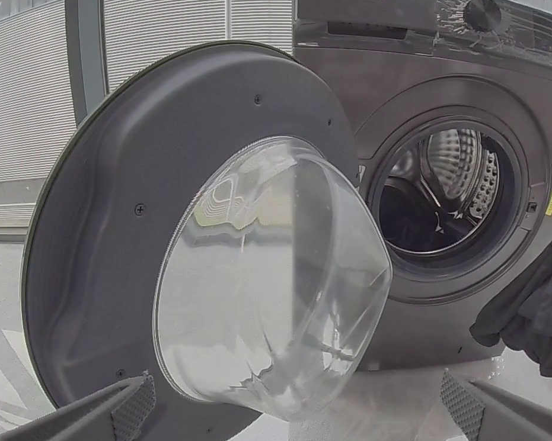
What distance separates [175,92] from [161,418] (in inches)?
10.15

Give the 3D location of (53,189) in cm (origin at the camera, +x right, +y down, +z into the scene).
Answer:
(-12.6, -1.8, 15.3)

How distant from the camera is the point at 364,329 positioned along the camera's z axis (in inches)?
14.00

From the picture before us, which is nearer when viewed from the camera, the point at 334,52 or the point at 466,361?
the point at 334,52

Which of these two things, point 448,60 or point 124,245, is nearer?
point 124,245

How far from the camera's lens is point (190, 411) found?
0.834ft

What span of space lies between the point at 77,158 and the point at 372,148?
430 millimetres

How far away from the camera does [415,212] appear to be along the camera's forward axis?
811 millimetres

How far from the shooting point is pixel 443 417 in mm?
570

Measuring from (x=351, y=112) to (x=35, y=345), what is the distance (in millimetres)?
467

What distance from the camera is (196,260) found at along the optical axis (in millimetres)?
225

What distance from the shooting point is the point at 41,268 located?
154mm

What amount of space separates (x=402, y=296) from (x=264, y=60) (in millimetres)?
538

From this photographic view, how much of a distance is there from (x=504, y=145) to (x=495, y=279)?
29.5 centimetres

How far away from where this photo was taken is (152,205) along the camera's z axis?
0.187m

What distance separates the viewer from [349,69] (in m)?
0.423

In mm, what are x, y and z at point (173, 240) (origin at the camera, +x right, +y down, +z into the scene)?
(-71, 13, 207)

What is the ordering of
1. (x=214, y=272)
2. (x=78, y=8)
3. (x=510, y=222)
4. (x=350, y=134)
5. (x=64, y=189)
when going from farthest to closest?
(x=78, y=8)
(x=510, y=222)
(x=350, y=134)
(x=214, y=272)
(x=64, y=189)

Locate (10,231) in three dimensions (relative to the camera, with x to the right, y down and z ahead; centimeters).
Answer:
(-142.7, 5.2, 135.2)

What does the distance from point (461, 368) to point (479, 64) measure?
2.384 ft

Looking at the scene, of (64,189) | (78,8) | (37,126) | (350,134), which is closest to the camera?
(64,189)

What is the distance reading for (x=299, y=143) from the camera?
1.004 feet

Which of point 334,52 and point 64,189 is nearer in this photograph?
point 64,189
